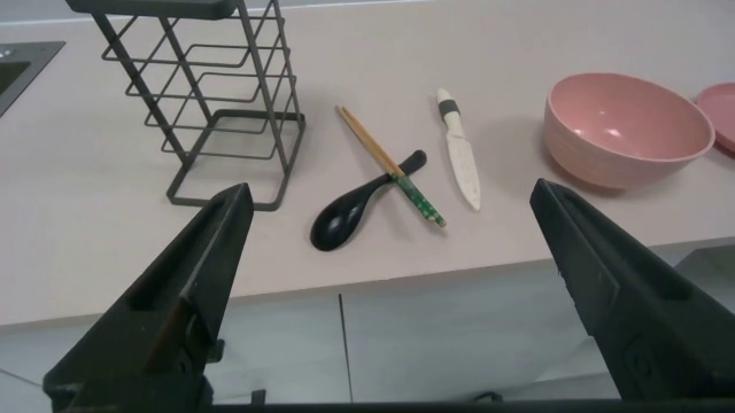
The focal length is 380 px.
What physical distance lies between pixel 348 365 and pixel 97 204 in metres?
0.400

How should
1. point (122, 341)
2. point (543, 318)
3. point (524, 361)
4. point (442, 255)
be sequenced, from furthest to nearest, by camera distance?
1. point (524, 361)
2. point (543, 318)
3. point (442, 255)
4. point (122, 341)

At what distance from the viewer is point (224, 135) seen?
0.453 metres

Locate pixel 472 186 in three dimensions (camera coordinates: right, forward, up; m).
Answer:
(0.111, 0.399, 0.027)

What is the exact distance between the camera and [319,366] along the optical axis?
56.2 centimetres

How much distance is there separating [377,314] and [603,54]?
0.565 metres

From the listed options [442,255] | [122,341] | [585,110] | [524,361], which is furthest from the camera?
[524,361]

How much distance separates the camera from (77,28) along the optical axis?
0.638 metres

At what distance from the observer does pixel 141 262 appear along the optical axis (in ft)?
1.132

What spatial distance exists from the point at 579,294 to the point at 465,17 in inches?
27.69

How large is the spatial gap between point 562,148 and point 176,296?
0.389 m

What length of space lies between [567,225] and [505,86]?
19.23 inches

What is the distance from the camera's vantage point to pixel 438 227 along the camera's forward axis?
371mm

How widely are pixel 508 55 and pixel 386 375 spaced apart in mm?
579

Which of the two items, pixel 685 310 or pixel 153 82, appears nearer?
pixel 685 310

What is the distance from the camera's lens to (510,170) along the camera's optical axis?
0.425 metres

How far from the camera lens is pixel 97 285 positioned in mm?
330

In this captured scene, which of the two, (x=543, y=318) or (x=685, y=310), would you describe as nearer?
(x=685, y=310)

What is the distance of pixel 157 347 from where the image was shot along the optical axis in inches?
2.71

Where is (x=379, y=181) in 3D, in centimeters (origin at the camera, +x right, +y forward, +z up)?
(1.2, 37.8, 3.0)

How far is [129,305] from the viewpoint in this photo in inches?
3.06

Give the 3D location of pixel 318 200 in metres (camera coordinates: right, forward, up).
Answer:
(-0.050, 0.391, 0.012)

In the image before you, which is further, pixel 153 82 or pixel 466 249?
pixel 153 82
